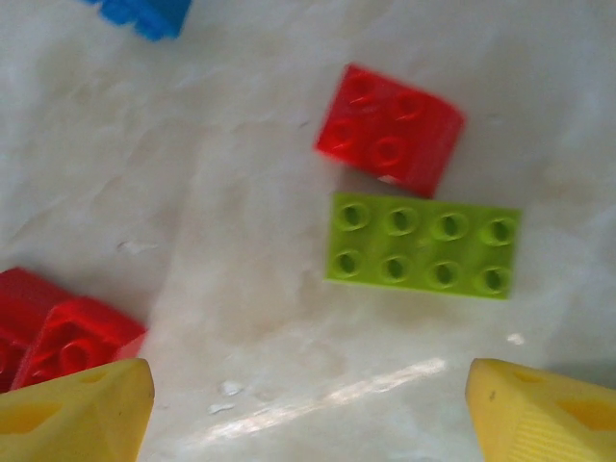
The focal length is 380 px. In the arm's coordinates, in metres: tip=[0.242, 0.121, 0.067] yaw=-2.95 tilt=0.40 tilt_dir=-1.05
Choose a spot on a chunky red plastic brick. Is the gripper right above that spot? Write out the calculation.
Chunky red plastic brick: at (388, 129)
Spot straight below the gripper: (329, 312)
Offset right in the picture ≈ 0.020 m
Offset up in the picture ≈ 0.067 m
Picture right, in the arm's axes = (cos(yaw), sin(yaw)) = (cos(-2.95), sin(-2.95)) = (-0.982, -0.190)
Picture up, in the arm's axes = (-sin(yaw), cos(yaw)) = (0.190, -0.982)
Move = offset right × picture right + offset up × picture up = 0.020 × (-0.982, -0.190) + 0.067 × (0.190, -0.982) = (-0.007, -0.070) m
Goal = tip + move = (0.242, 0.121) + (-0.007, -0.070) = (0.235, 0.051) m
Length of the move = √((-0.007)² + (-0.070)²) = 0.070 m
Lined up (within 0.02 m)? 0.070 ≥ 0.02, so no
